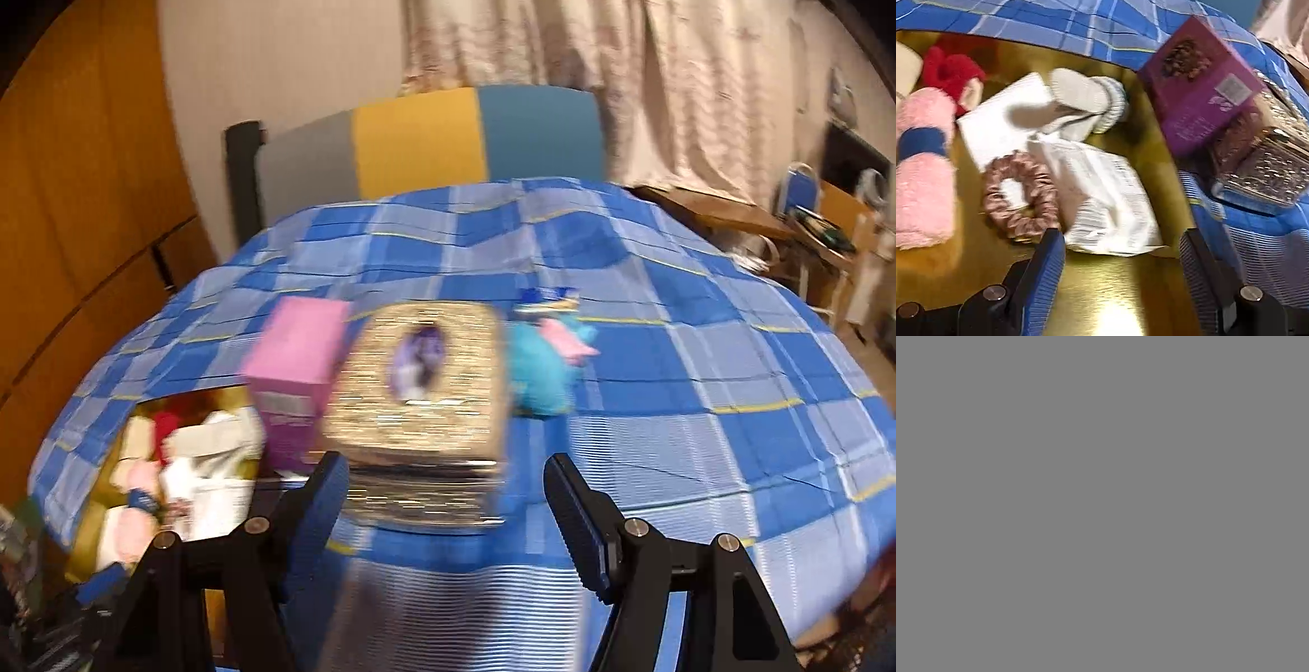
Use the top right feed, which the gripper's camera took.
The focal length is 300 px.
Compute the norm of the vector from the rolled towel near 918,170 to the packet near 1104,195. -> 12.4 centimetres.
Not the pixel distance, the real one: how far is the spot at pixel 1002,181 from the scrunchie near 1021,197? -> 1.9 centimetres.
Tell me the distance from the viewpoint to the scrunchie near 1021,197. -> 21.7 centimetres.
Depth of the spot at pixel 981,192 from the viewer? -> 21.3 centimetres.
Between the spot at pixel 1095,82 and the tray near 1109,322, how far is it? -> 20.3 centimetres.
If I'm looking through this camera, how far away is the packet near 1104,195? -> 20.5 centimetres.
Between the spot at pixel 1278,190 and the spot at pixel 981,192, what's the distance? -> 28.1 centimetres.
